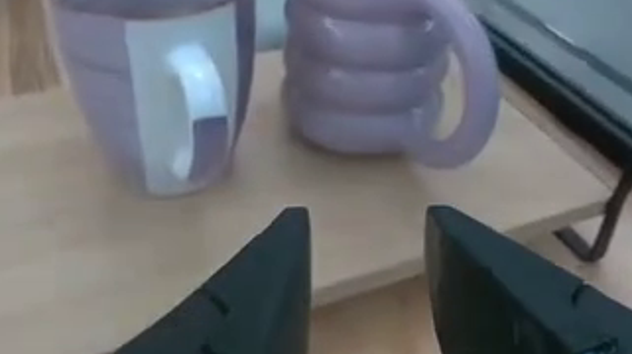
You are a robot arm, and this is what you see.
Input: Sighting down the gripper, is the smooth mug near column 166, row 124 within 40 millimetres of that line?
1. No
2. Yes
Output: 1.
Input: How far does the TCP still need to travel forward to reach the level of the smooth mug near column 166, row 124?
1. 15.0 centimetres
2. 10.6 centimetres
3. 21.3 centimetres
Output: 1.
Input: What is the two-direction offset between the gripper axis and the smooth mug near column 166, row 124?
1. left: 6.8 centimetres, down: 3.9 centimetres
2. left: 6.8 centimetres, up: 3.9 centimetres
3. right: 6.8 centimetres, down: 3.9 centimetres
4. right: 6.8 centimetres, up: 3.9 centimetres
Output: 1.
